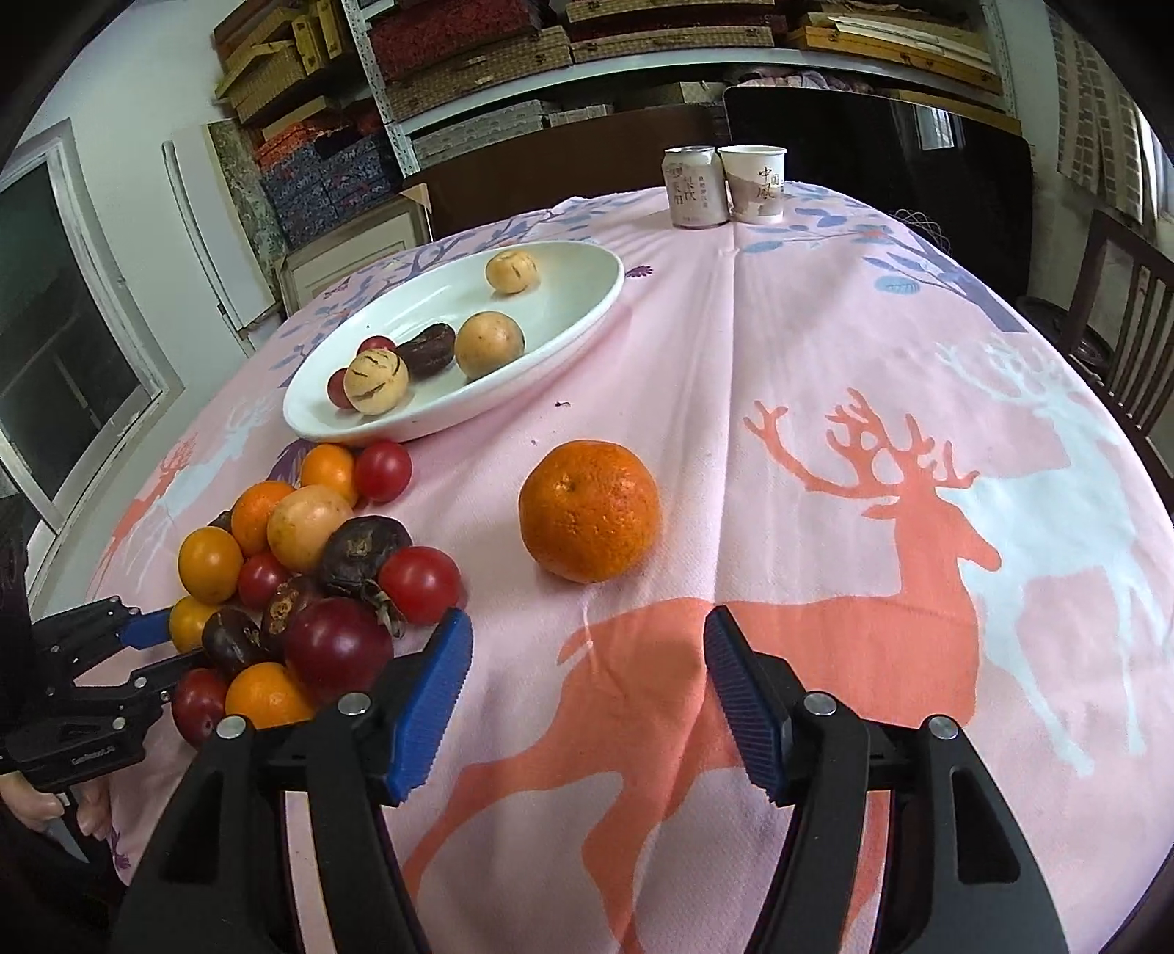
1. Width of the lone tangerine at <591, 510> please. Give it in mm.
45 millimeters
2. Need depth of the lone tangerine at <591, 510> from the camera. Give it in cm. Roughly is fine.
13 centimeters
